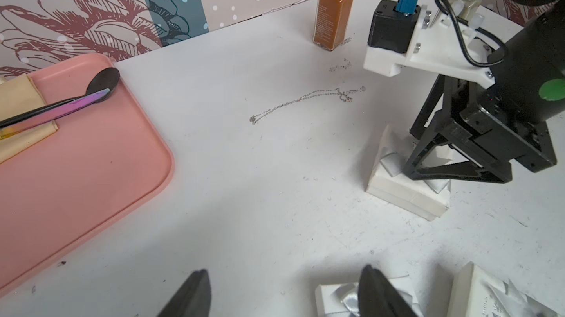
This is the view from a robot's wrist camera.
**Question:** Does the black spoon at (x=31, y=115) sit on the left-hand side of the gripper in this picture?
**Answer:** yes

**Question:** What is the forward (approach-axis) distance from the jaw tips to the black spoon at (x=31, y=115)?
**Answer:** about 23.6 centimeters

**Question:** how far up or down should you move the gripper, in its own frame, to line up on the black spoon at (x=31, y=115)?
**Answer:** down: 4.2 centimeters

